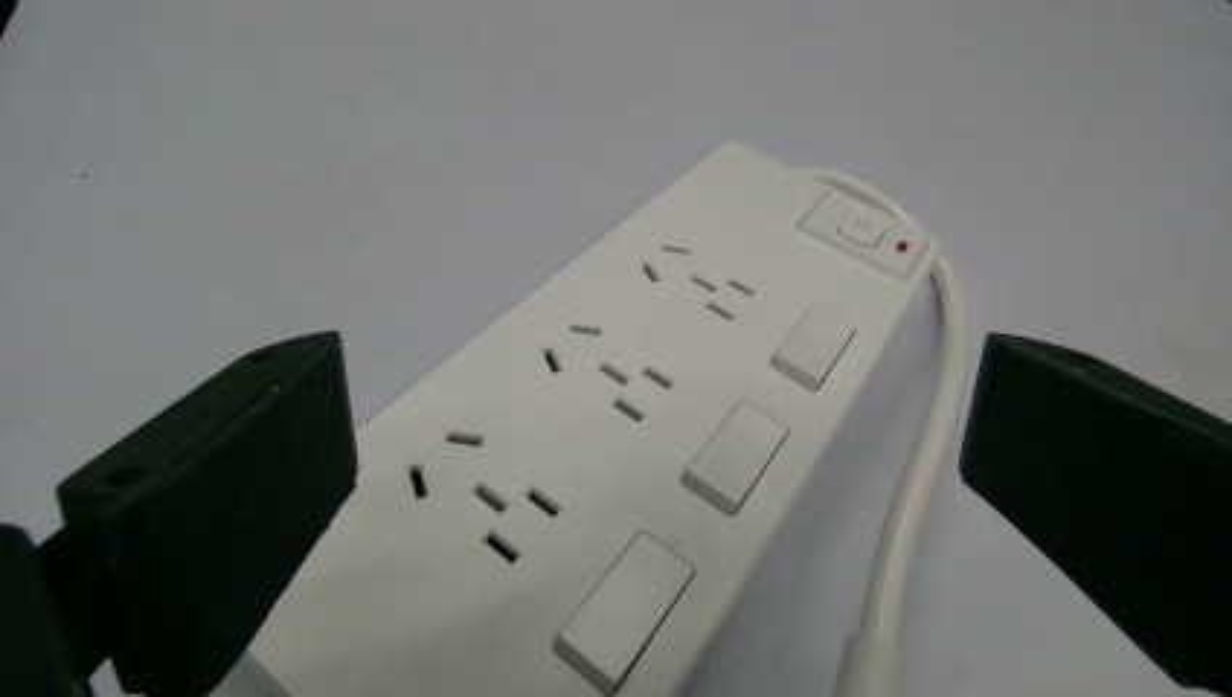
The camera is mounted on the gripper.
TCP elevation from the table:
0.067 m.
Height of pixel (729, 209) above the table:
0.026 m.
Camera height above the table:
0.153 m.
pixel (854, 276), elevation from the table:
0.026 m.
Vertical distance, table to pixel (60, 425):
0.000 m.
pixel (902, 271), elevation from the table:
0.028 m.
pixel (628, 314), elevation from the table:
0.026 m.
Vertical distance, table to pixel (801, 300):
0.026 m.
